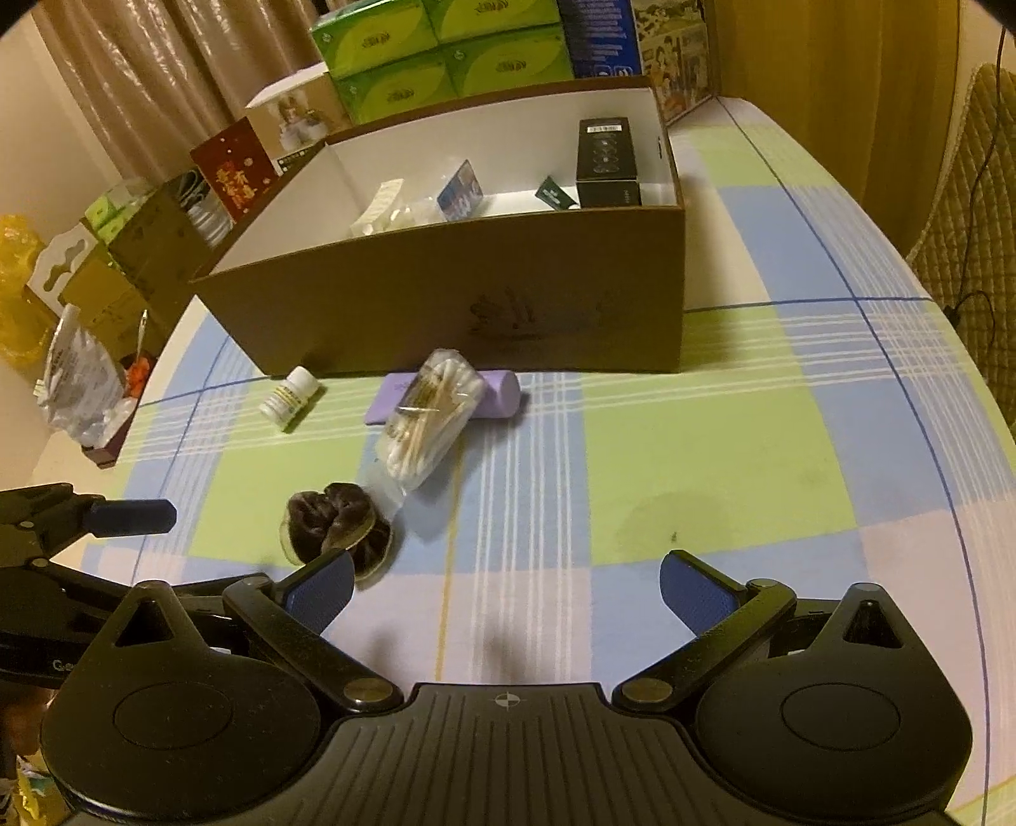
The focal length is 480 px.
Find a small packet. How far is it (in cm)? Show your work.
Pixel: (446, 391)
Edges: (374, 499), (466, 361)
Size in pixels = √((466 - 374)² + (499 - 361)²) = 166 px
True size ≈ 9.1 cm
Distance from the camera = focal length · true size / size in pixels = 480 · 9.1 / 166 = 26.3 cm
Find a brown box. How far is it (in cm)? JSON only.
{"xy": [531, 288], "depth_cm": 24.8}
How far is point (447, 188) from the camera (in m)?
0.383
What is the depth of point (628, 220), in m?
0.198
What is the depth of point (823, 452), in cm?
22.8
